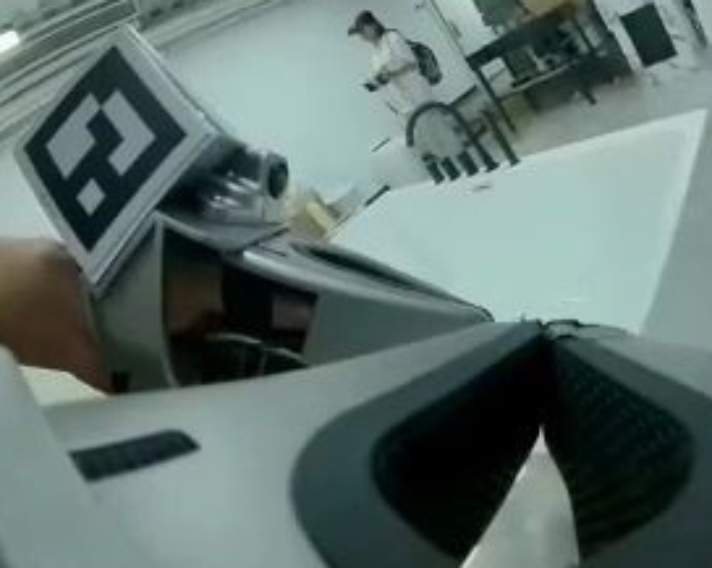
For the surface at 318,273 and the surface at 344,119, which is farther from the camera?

the surface at 344,119

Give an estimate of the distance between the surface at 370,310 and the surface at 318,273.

~2.3cm

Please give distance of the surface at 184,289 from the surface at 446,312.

~9.5cm

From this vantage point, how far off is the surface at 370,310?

~15.6cm

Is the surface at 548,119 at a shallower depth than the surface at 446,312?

nope

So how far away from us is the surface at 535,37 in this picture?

~250.5cm

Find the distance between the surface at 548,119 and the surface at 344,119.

~235.5cm

